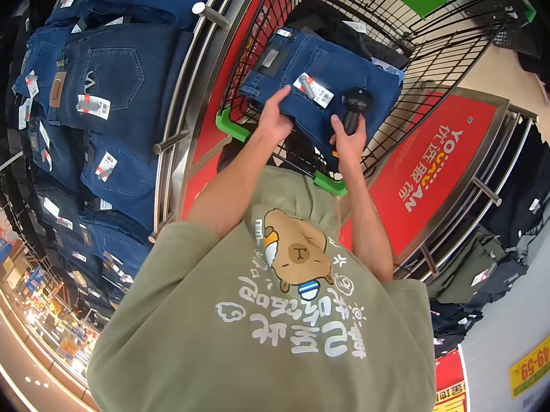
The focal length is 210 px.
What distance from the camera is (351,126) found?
0.390 m

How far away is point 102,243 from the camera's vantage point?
56.4 centimetres

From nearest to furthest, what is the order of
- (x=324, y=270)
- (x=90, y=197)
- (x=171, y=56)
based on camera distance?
(x=324, y=270) → (x=171, y=56) → (x=90, y=197)

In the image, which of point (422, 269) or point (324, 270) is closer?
point (324, 270)

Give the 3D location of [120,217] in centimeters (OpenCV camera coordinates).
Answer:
(-51.2, 3.9, 56.5)

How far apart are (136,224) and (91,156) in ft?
0.884

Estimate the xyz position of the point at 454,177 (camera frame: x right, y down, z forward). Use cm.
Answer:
(60.7, -9.5, 51.7)

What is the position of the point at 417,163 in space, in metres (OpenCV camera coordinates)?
(0.608, -0.182, 0.742)

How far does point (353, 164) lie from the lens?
1.250 feet

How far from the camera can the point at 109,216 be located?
56.1 cm

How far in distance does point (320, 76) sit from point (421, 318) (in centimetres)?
51.4

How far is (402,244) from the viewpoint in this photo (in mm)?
688

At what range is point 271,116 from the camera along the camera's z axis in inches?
15.28

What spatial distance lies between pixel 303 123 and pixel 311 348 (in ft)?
1.310

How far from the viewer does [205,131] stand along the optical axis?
2.277 ft

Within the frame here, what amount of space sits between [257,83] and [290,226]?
1.013 feet

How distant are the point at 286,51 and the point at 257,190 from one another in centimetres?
32.9

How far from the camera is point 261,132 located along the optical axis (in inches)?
15.26

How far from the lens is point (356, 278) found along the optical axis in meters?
0.276

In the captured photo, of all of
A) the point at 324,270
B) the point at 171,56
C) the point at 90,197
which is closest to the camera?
the point at 324,270

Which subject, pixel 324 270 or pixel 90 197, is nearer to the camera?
pixel 324 270

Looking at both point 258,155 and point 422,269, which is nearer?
point 258,155

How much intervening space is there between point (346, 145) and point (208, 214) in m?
0.279
